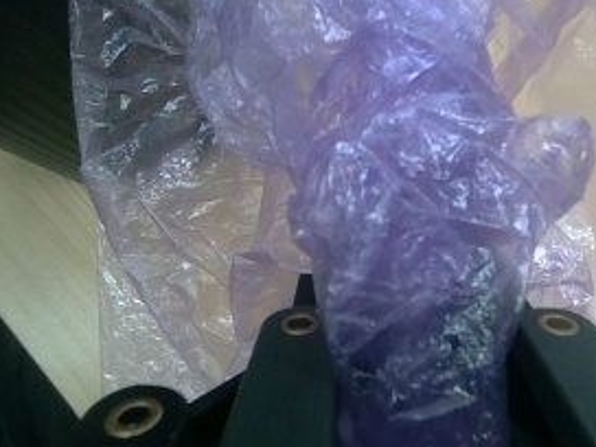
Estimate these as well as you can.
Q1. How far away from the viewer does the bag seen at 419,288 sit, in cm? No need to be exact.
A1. Depth: 7 cm.

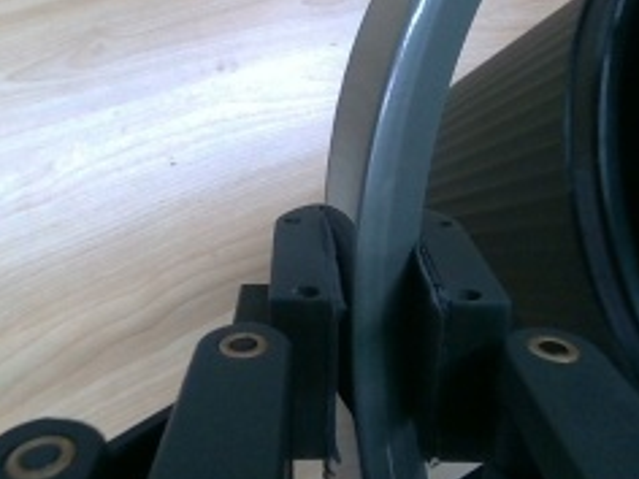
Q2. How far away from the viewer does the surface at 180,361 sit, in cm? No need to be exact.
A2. Depth: 40 cm.

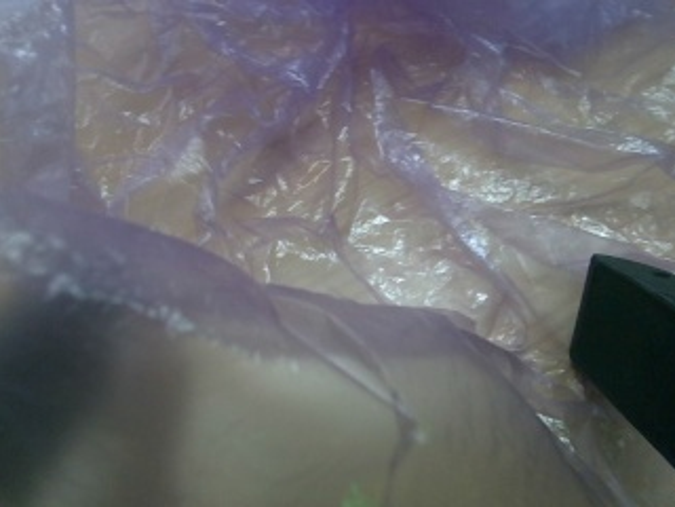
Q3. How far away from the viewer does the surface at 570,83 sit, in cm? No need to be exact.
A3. Depth: 13 cm.

